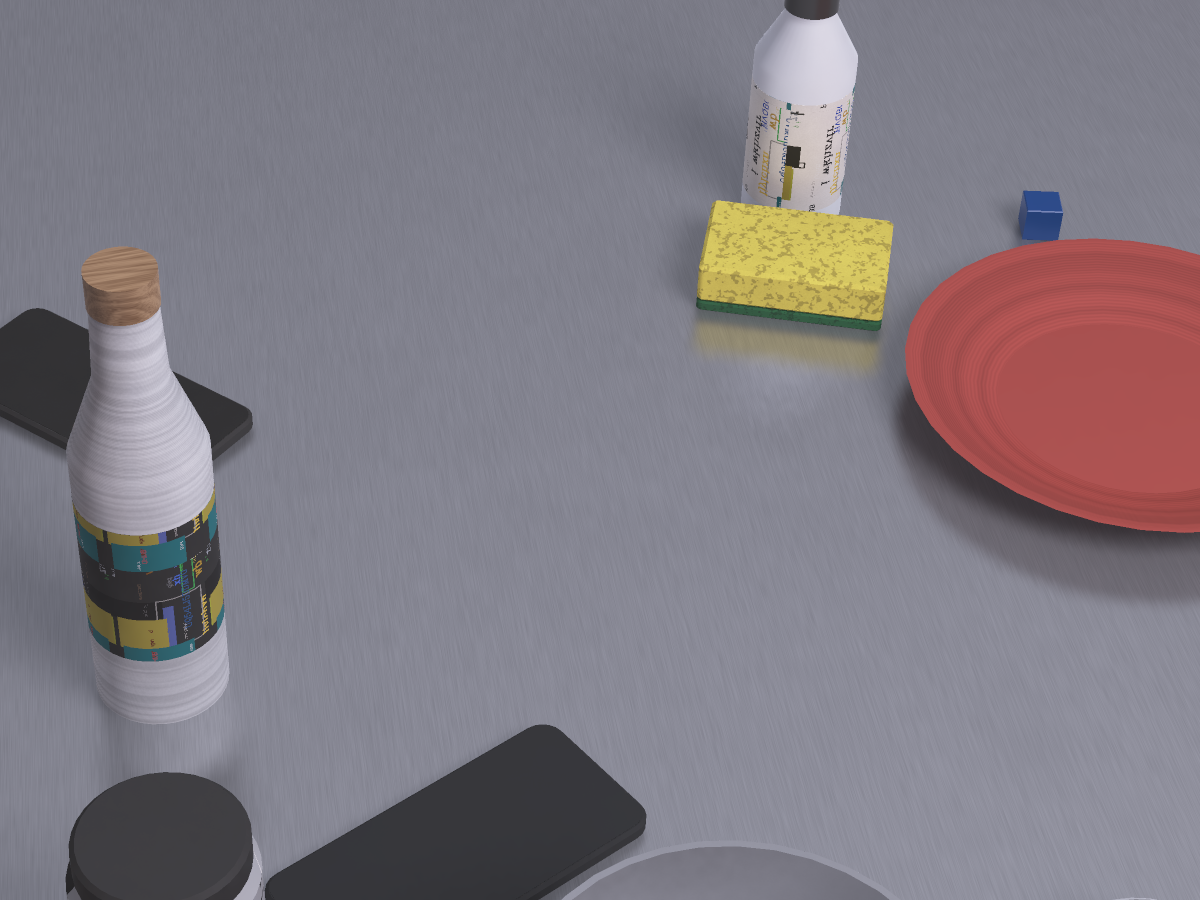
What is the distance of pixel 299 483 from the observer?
1257 mm

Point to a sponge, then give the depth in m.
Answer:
(795, 265), 1.361 m

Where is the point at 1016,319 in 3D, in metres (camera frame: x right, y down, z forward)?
(0.225, -0.070, 1.366)

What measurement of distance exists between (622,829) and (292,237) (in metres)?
0.468

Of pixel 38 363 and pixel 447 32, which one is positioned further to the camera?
pixel 447 32

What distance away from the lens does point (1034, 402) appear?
1.320 meters

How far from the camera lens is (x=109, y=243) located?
4.596 feet

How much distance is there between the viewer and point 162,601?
108.3 cm

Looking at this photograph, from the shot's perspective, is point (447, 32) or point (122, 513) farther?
point (447, 32)

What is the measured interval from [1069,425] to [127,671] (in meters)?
0.503

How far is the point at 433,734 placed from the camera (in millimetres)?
1133

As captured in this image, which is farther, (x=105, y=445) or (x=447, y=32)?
(x=447, y=32)

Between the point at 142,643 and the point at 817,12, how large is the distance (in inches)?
20.28

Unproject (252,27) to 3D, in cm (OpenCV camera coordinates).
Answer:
(-21.6, -26.3, 157.6)

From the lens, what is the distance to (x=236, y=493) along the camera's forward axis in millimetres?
1249

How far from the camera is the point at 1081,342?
53.56 inches

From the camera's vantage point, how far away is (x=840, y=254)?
4.495 ft

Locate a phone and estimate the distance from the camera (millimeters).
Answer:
[479,831], 1081 millimeters

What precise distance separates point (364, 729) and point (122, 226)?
0.408 metres
